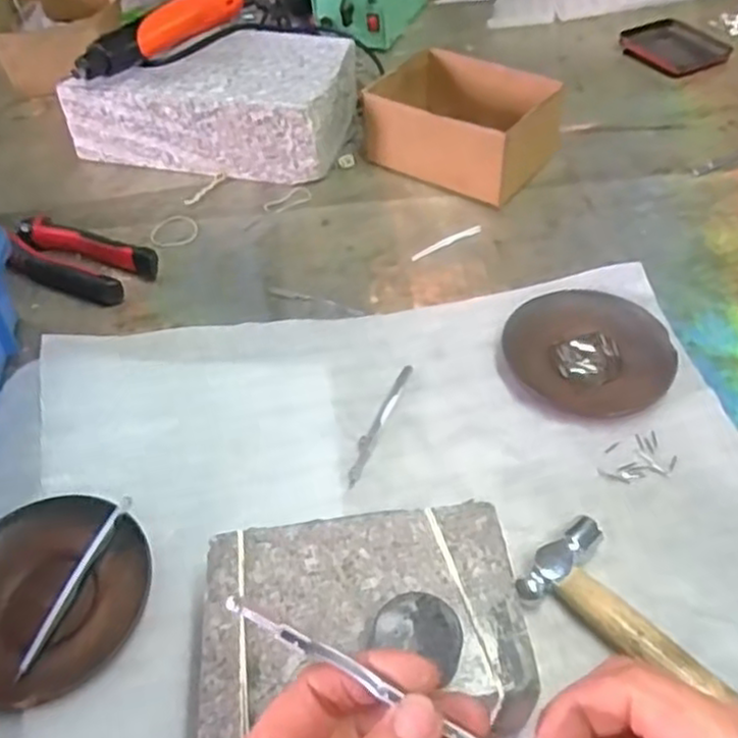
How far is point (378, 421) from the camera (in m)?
0.48
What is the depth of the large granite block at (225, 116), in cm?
70.5
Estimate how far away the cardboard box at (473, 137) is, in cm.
67.4
